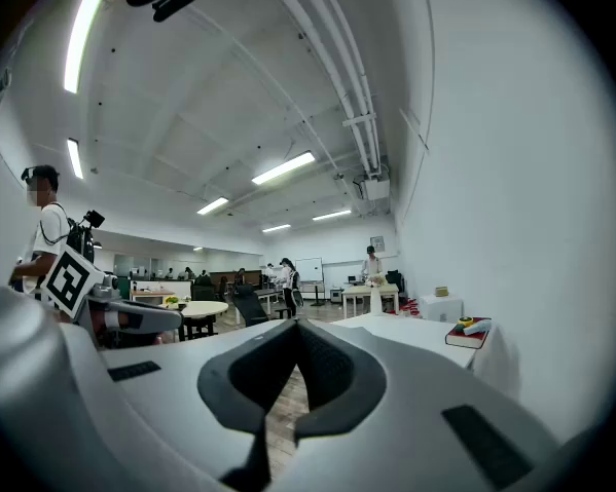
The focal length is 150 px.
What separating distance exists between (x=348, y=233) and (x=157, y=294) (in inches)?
254.37

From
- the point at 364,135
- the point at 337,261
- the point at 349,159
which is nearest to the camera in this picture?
the point at 364,135

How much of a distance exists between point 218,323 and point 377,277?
13.275 ft

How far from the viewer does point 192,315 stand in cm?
145.5

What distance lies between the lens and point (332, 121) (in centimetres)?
241.1

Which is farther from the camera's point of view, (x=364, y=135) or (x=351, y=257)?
(x=351, y=257)

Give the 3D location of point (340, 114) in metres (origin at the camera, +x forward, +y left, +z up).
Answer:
(2.260, -0.627, 2.343)

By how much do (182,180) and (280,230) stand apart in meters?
4.427

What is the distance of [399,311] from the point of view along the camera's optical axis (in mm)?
2172

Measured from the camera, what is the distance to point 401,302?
14.305 ft

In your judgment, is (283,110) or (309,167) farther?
(309,167)

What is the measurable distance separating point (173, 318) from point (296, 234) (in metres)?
6.909

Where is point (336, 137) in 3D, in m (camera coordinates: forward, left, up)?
(2.770, -0.619, 2.220)

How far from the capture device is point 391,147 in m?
2.525

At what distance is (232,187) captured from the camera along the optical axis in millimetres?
4155

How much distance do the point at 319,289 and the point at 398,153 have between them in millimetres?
5438

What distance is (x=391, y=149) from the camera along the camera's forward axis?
2574 mm

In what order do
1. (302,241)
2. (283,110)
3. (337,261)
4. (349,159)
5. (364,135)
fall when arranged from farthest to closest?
(302,241) > (337,261) > (349,159) > (364,135) > (283,110)

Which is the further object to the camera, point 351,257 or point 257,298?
point 351,257

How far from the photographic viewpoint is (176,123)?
5.960 ft

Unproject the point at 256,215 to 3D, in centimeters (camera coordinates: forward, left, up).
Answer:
(601.1, 208.3, 126.0)

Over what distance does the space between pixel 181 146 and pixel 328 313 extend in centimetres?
563.6

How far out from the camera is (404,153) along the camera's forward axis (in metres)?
1.925
